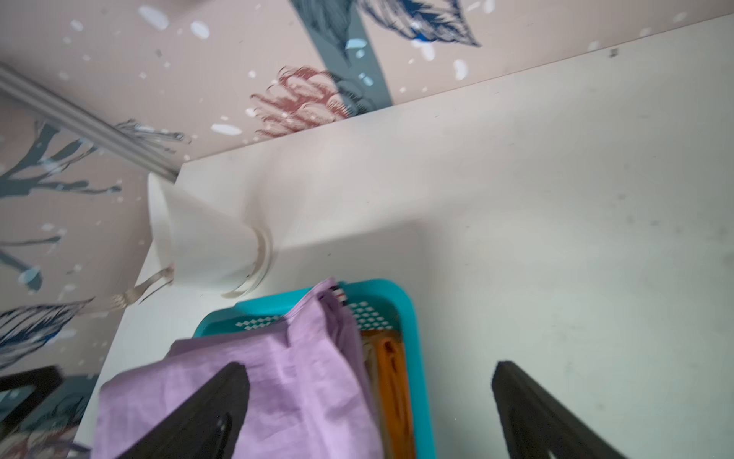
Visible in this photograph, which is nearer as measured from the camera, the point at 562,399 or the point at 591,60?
the point at 562,399

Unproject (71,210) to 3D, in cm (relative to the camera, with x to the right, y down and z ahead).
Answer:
(-60.2, -3.3, 52.5)

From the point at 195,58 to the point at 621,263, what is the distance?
633mm

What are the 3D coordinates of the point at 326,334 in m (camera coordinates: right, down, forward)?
(-0.027, 0.068, 0.175)

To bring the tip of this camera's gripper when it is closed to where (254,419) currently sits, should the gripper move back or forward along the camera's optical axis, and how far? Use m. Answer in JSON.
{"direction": "forward", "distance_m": 0.098}

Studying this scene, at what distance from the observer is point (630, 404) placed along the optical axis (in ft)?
0.700

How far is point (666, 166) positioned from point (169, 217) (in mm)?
535

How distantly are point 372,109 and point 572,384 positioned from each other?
0.443m

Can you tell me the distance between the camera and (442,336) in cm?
28.5

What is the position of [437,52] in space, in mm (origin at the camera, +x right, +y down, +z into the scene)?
(107, -243, 384)

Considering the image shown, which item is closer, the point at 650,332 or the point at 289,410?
the point at 289,410

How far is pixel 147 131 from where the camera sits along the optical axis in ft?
1.938

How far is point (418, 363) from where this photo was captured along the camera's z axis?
19.1 centimetres

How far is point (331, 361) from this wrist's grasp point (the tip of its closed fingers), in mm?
83

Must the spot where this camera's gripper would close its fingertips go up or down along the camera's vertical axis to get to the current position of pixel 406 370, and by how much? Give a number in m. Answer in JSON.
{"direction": "down", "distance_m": 0.048}

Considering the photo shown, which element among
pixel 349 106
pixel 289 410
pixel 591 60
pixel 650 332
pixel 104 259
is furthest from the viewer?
pixel 104 259

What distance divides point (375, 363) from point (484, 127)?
317mm

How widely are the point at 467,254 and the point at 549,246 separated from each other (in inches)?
3.23

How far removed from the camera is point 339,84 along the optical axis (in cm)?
44.0

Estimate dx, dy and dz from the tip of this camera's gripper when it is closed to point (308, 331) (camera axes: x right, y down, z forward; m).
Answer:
(-0.042, 0.019, 0.089)

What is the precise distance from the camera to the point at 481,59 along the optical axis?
0.381 metres

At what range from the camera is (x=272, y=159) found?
516 mm

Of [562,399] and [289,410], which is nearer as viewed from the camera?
[289,410]

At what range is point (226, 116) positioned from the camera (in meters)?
0.525

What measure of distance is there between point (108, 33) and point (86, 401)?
2.112 ft

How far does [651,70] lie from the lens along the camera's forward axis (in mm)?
298

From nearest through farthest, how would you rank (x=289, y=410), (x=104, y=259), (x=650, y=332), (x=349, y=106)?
(x=289, y=410)
(x=650, y=332)
(x=349, y=106)
(x=104, y=259)
